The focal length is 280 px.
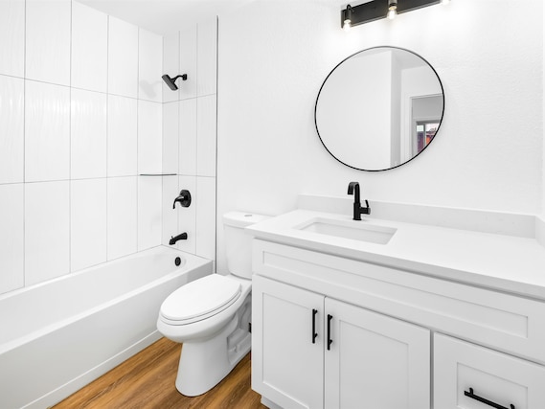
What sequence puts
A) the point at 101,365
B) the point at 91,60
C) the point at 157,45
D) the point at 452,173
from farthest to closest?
the point at 157,45
the point at 91,60
the point at 101,365
the point at 452,173

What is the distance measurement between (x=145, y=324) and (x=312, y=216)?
4.22ft

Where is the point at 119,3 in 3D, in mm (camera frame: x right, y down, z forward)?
(-1032, -1361, 1957)

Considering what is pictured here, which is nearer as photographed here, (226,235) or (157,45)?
(226,235)

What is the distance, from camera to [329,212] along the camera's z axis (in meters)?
1.63

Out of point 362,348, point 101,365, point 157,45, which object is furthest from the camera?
point 157,45

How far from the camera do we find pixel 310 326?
1150mm

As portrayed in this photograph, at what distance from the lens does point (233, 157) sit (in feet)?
6.74

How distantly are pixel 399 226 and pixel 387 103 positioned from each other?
63 centimetres

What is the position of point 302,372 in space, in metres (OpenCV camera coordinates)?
(0.13, 0.71, 1.20)

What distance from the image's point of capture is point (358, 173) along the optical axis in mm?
1546

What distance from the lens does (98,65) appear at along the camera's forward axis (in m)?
2.08

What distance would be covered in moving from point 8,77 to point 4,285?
3.99 ft

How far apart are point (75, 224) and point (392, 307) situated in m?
2.11

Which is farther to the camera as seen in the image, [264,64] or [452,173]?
[264,64]

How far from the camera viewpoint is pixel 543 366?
73cm

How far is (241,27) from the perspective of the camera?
1959 millimetres

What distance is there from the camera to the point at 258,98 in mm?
1902

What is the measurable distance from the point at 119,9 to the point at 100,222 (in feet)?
5.02

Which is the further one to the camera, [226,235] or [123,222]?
[123,222]

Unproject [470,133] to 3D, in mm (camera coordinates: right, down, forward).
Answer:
(890, -318, 1236)

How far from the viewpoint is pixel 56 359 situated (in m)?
1.45

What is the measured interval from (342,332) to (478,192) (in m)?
0.86
